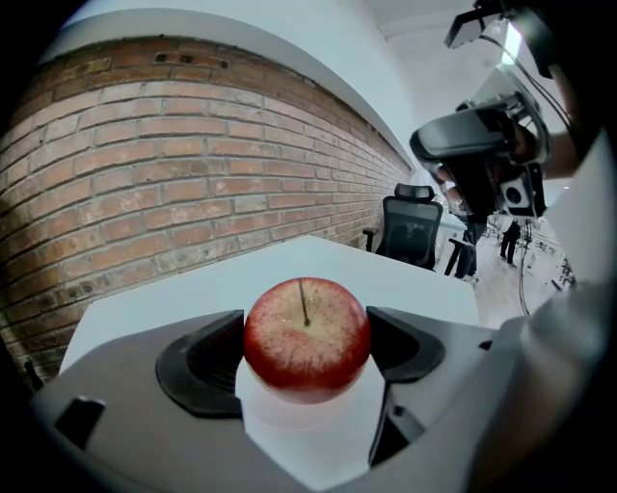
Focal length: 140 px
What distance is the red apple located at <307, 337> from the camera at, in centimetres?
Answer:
7.3
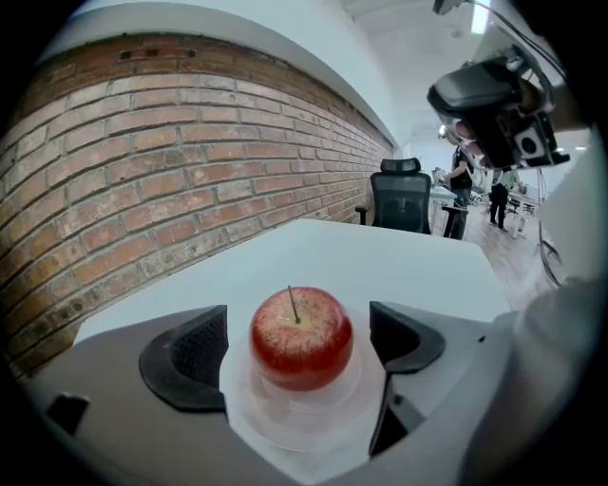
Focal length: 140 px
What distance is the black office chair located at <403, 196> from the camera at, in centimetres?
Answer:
96.4
